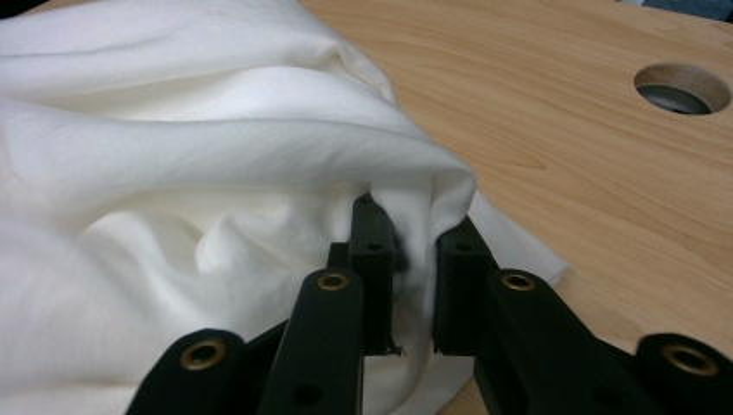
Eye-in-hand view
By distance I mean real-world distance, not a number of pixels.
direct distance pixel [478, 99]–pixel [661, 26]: 15.2 cm
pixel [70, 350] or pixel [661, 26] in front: Pixel [70, 350]
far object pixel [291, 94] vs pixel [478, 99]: Pixel [478, 99]
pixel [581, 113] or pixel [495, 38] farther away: Pixel [495, 38]
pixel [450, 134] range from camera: 22.1 cm
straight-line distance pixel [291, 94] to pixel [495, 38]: 20.0 cm
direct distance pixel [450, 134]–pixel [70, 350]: 20.2 cm
